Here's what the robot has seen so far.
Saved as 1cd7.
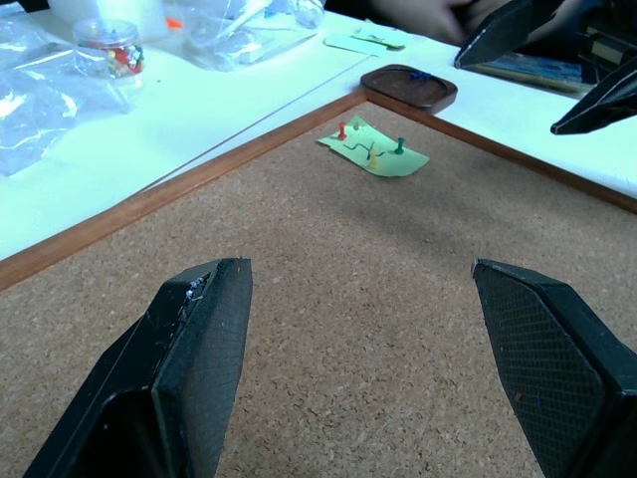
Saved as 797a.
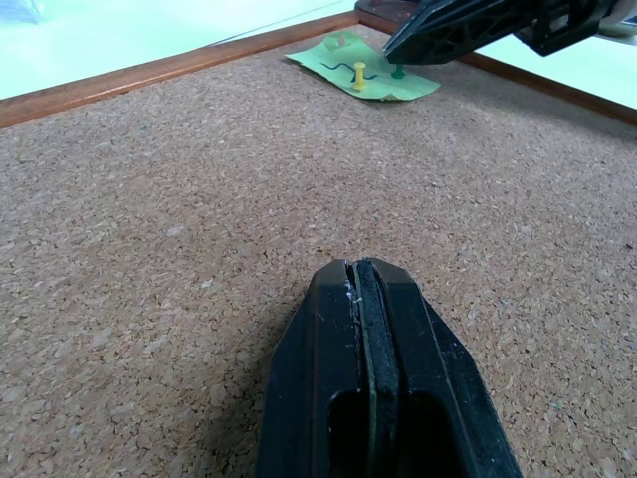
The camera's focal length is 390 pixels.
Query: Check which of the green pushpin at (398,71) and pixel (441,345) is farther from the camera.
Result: The green pushpin at (398,71).
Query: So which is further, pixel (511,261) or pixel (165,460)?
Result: Pixel (511,261).
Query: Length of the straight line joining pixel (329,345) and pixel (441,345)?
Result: 2.0 cm.
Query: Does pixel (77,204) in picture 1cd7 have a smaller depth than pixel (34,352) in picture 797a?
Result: No.
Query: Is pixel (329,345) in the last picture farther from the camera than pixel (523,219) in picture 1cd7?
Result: No.
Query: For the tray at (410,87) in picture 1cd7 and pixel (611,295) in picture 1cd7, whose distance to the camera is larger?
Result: The tray at (410,87) in picture 1cd7.
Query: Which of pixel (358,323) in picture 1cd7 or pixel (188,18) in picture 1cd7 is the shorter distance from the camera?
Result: Pixel (358,323) in picture 1cd7.
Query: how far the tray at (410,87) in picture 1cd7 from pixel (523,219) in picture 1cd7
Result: 20.9 cm.
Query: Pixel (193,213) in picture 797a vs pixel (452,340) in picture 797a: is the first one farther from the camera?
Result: Yes.
